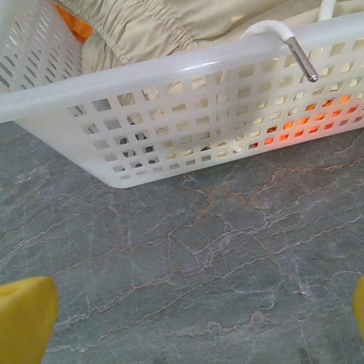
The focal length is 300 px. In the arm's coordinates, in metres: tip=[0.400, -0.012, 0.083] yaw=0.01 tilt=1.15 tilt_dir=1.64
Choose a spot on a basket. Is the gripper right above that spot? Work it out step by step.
Basket: at (186, 114)
Going straight down, the gripper lands at: (223, 337)
Offset right in the picture: about -0.008 m
Offset up in the picture: about 0.085 m
Picture right, in the arm's axes = (cos(yaw), sin(yaw)) = (cos(0.01), sin(0.01)) = (1.000, 0.010)
Picture up, in the arm's axes = (-sin(yaw), cos(yaw)) = (-0.010, 1.000)
Move = offset right * picture right + offset up * picture up = -0.008 * (1.000, 0.010) + 0.085 * (-0.010, 1.000) = (-0.009, 0.085) m
New position = tip + move = (0.400, -0.012) + (-0.009, 0.085) = (0.391, 0.073) m
Distance to move = sqrt((-0.009)^2 + 0.085^2) = 0.085 m
Lined up (within 0.02 m)? 0.085 >= 0.02, so no
